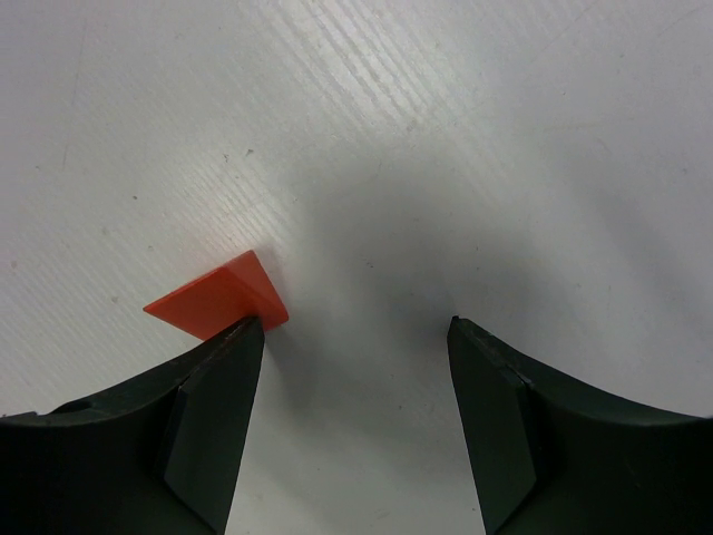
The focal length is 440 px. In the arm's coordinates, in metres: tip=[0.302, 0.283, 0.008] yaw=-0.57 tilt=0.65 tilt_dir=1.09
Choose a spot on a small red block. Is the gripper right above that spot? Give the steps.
Small red block: pixel (236, 290)
Where the gripper would land: (353, 323)
Offset right in the picture ≈ -0.037 m
Offset up in the picture ≈ 0.015 m
Picture right, in the arm's axes = (cos(yaw), sin(yaw)) = (cos(-0.57), sin(-0.57)) = (0.842, -0.540)
Picture up, in the arm's axes = (-sin(yaw), cos(yaw)) = (0.540, 0.842)
Move = offset right × picture right + offset up × picture up = -0.037 × (0.842, -0.540) + 0.015 × (0.540, 0.842) = (-0.023, 0.033) m
New position = tip + move = (0.302, 0.283) + (-0.023, 0.033) = (0.279, 0.316) m
Distance to move = √((-0.023)² + 0.033²) = 0.040 m
Lined up (within 0.02 m)? 0.040 ≥ 0.02, so no
